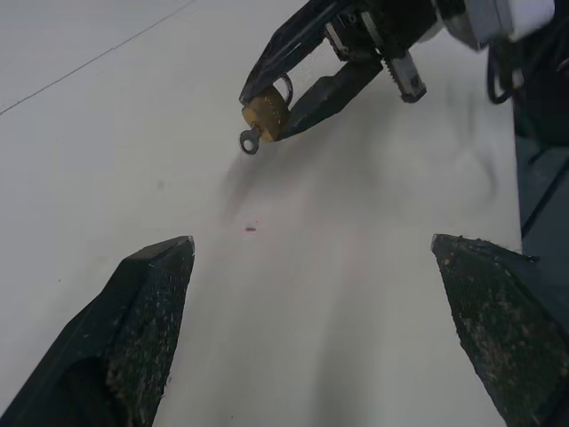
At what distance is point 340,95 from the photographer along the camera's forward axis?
20.5cm

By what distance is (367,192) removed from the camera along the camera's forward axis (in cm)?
25.3

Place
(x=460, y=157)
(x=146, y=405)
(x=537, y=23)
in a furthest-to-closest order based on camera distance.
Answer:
(x=460, y=157) > (x=537, y=23) > (x=146, y=405)

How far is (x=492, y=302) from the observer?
0.074 metres

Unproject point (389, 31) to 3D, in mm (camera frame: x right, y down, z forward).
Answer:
(56, -99, 185)

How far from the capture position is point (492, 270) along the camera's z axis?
0.074m

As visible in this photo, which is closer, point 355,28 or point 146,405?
point 146,405

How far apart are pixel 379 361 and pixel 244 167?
0.518 feet

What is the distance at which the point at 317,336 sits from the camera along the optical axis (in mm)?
184

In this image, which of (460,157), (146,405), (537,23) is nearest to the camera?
(146,405)

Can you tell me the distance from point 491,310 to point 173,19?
0.485 metres

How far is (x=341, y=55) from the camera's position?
207 millimetres

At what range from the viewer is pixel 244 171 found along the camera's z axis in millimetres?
257

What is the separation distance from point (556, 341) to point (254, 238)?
0.175 meters

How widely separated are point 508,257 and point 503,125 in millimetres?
308

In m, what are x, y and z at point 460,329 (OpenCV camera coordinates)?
(0.045, 0.029, 0.088)

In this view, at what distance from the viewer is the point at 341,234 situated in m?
0.228

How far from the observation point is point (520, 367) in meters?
0.066

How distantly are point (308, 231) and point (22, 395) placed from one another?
0.183 m

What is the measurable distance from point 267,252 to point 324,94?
99mm

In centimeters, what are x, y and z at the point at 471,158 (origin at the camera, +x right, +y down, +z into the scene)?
(15.6, -4.8, 28.9)

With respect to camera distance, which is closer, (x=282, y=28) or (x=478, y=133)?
(x=282, y=28)

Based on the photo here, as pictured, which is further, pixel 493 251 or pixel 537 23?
pixel 537 23
